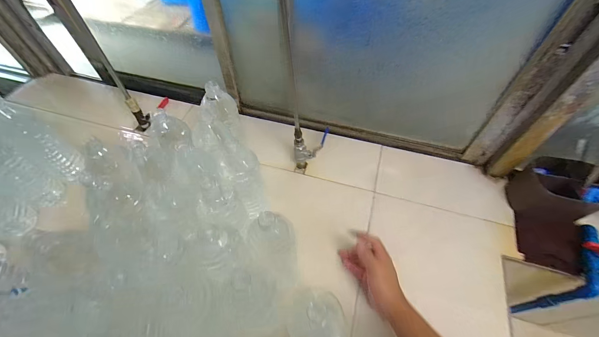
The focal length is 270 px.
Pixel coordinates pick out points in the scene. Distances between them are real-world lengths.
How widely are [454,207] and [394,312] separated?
443mm

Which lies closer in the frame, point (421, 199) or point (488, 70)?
point (488, 70)

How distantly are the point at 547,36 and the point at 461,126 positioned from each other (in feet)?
0.858

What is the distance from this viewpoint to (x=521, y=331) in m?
0.887

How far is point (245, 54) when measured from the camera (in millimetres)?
729

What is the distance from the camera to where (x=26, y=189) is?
0.630m

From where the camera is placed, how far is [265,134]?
85.0 centimetres

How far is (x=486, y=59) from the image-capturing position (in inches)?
23.30

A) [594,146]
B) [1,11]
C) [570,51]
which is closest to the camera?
[570,51]

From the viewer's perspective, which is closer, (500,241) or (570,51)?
(570,51)

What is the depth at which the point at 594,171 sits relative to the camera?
1.851ft

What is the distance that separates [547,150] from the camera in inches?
26.95

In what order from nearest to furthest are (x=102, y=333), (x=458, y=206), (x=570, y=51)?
(x=102, y=333)
(x=570, y=51)
(x=458, y=206)

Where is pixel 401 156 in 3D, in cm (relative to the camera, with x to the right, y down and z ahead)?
(30.6, -3.5, 81.1)

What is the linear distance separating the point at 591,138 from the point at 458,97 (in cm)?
28.0

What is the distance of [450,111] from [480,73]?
0.393ft

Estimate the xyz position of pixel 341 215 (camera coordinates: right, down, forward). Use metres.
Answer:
(0.101, 0.112, 0.655)

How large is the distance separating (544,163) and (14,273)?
115.9 centimetres

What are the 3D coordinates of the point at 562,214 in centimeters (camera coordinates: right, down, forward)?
(58.5, 10.1, 60.1)

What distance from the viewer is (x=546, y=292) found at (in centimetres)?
63.0

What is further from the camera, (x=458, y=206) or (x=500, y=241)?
(x=458, y=206)

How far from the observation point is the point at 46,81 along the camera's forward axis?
0.987 metres

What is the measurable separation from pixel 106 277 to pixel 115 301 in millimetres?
36
